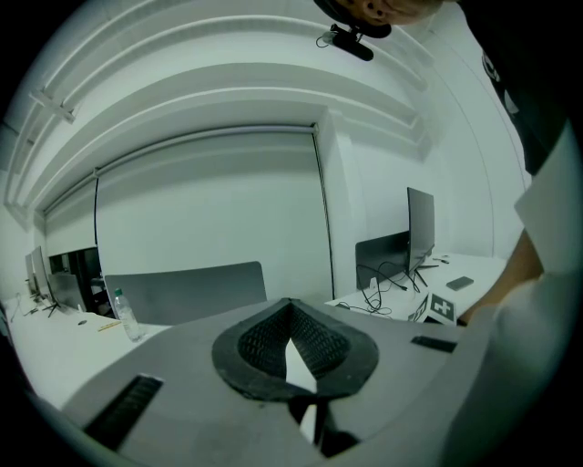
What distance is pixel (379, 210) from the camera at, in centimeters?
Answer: 71.9 cm
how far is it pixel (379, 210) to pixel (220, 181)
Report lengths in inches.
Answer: 37.1 in
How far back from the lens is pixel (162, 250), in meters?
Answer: 0.640 m
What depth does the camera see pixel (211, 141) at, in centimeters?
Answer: 70.3 cm
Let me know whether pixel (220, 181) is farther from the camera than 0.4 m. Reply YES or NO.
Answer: YES
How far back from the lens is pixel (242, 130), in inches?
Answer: 28.2 in
